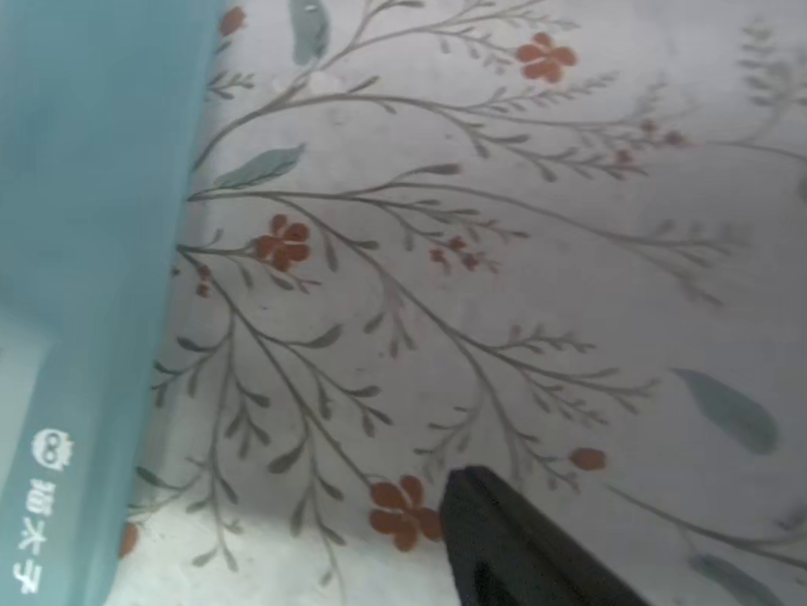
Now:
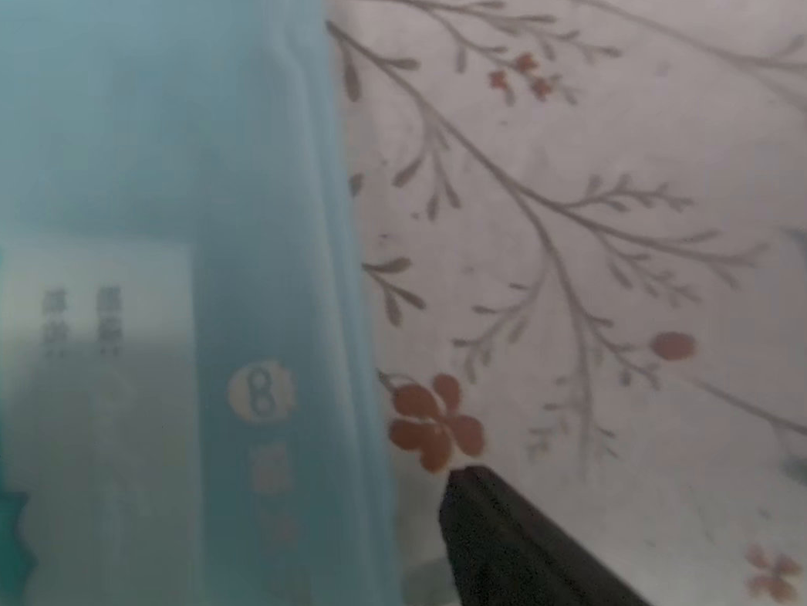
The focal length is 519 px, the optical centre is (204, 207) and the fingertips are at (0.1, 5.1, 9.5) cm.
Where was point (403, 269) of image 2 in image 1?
[374, 394]
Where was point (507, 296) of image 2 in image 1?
[453, 416]
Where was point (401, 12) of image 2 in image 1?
[364, 209]
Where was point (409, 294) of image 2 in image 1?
[379, 413]
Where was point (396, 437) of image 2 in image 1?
[374, 523]
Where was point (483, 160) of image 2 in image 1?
[429, 314]
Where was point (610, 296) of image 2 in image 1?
[534, 418]
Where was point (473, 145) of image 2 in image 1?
[421, 303]
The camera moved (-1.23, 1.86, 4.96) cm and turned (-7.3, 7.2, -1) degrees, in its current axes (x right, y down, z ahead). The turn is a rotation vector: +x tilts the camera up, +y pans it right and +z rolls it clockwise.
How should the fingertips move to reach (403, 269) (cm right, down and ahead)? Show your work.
In image 1: (374, 394)
Lens distortion: small
Without the rotation = (374, 394) rotated by (7.3, -7.2, 1) degrees = (297, 320)
Parallax in x = 297 - 403 = -106 px
Pixels from centre = 297 - 204 = 93 px
Depth = (focal length * move right - pixels from centre * move ahead) / parallax = (519 * (-1.23) - 93 * 4.96) / (-106) = (-638.37 - 461.28) / (-106) = -1099.65 / (-106) = 10.4 cm
Right of the camera = (x - centre x) * depth / focal length = (403 - 204) * 10.4 / 519 = 4.0 cm
Down from the camera = (y - centre y) * depth / focal length = (269 - 207) * 10.4 / 519 = 1.2 cm
From the fingertips = (right, down, depth) - fingertips = (4.0, 1.2, 10.4) - (0.1, 5.1, 9.5) = (3.9, -3.9, 0.9) cm
Between the fingers? no
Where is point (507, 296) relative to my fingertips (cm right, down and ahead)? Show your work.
In image 1: (453, 416)
Lens distortion: small
Without the rotation = (453, 416) rotated by (7.3, -7.2, 1) degrees = (366, 338)
Parallax in x = 366 - 507 = -141 px
Pixels from centre = 366 - 204 = 162 px
Depth = (focal length * move right - pixels from centre * move ahead) / parallax = (519 * (-1.23) - 162 * 4.96) / (-141) = (-638.37 - 803.52) / (-141) = -1441.89 / (-141) = 10.2 cm
Right of the camera ~ 6.0 cm
Down from the camera ~ 1.6 cm
From the fingertips = (right, down, depth) - fingertips = (6.0, 1.6, 10.2) - (0.1, 5.1, 9.5) = (5.9, -3.5, 0.7) cm
Between the fingers? no
